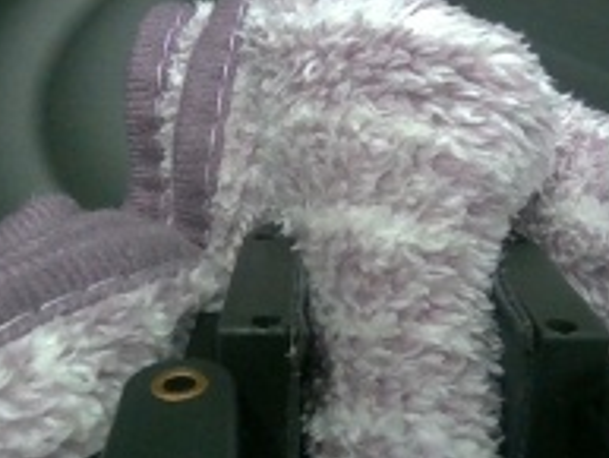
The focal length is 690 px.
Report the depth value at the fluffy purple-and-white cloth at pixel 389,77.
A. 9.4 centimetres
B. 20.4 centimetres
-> A
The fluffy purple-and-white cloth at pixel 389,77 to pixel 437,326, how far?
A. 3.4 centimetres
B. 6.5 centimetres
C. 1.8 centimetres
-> A
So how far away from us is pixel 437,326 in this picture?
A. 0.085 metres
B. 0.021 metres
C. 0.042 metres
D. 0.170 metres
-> A
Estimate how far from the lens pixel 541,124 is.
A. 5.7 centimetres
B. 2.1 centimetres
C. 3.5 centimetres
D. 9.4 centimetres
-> D
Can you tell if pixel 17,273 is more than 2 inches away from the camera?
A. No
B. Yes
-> B
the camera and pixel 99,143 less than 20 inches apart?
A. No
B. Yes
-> B
